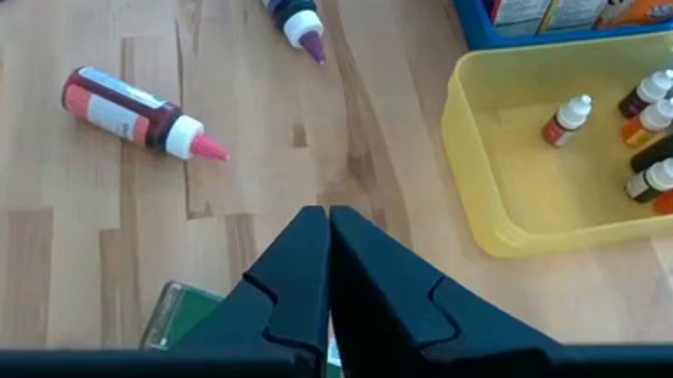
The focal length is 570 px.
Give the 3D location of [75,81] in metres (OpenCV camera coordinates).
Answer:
(-0.174, -0.072, 0.358)

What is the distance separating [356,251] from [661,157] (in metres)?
0.38

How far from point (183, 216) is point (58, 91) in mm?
138

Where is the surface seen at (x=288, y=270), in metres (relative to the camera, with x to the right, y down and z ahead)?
(-0.007, 0.011, 0.078)

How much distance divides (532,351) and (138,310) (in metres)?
0.34

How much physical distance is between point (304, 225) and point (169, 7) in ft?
1.28

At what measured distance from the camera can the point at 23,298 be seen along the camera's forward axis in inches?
13.24

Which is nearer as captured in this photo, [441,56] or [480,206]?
[480,206]

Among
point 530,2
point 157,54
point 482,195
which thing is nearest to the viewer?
point 482,195

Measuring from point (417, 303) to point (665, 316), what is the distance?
1.233 ft

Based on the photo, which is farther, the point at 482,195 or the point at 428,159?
the point at 428,159

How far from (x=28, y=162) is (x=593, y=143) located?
1.317 ft

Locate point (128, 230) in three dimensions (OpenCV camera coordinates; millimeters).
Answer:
(-136, 27, 360)

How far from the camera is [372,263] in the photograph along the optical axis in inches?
3.17

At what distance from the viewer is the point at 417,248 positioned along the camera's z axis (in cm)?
38.0

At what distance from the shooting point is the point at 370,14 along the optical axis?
17.74 inches

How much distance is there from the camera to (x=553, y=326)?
37.2cm

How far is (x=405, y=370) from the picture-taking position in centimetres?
6.5

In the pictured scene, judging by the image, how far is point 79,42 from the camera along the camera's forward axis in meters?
0.41

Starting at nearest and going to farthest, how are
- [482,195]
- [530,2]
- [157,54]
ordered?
[482,195], [530,2], [157,54]

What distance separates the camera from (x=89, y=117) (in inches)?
14.29

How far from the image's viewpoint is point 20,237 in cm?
34.9
